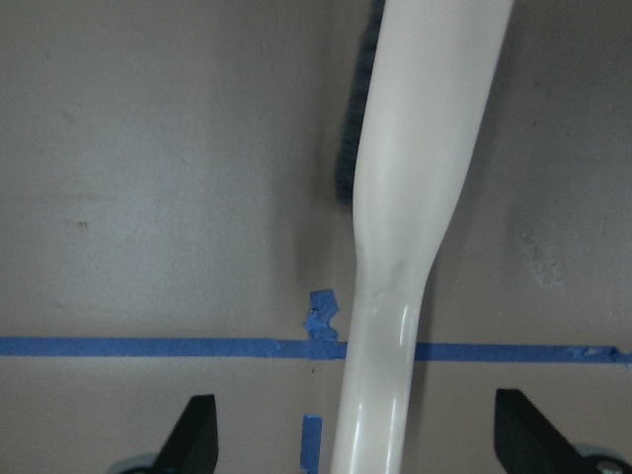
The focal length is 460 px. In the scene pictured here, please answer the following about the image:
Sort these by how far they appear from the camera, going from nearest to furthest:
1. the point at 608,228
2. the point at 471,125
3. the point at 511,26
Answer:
the point at 471,125, the point at 511,26, the point at 608,228

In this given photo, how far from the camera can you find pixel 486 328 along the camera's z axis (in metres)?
0.249

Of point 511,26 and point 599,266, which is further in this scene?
point 599,266

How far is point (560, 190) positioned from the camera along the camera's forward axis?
0.773 ft

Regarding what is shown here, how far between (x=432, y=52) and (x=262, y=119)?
83 mm

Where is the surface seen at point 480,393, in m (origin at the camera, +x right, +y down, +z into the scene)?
(0.092, 0.088, 0.259)

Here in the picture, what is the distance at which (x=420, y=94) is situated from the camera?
187 millimetres

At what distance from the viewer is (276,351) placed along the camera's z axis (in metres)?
0.245

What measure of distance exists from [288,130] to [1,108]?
5.32 inches

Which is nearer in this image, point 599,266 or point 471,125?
point 471,125

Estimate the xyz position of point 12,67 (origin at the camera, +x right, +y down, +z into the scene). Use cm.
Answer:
(-14.1, -7.8, 21.0)

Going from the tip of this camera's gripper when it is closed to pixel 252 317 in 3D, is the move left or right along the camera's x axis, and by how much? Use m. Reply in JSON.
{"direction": "left", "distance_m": 0.046}

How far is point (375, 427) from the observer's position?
0.694 ft

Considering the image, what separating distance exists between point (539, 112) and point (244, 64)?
0.145 m

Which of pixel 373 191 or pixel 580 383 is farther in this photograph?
pixel 580 383

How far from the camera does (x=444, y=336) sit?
24.9cm

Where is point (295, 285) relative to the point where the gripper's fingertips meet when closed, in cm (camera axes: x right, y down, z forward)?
(-2.3, -3.2, 7.9)

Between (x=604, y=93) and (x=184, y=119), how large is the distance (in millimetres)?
206

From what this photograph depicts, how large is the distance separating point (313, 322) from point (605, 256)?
0.160 meters

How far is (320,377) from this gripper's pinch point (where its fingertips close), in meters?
0.091

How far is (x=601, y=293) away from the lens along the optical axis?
248 mm

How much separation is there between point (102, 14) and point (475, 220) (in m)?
0.203

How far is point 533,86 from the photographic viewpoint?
223 mm

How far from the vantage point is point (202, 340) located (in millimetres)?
241

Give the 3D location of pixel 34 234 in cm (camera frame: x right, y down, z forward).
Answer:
(-14.2, -0.1, 22.9)

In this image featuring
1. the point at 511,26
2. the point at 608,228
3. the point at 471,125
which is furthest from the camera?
the point at 608,228

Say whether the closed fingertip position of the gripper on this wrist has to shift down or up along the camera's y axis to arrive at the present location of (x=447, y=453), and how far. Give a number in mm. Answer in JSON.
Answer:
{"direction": "down", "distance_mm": 72}
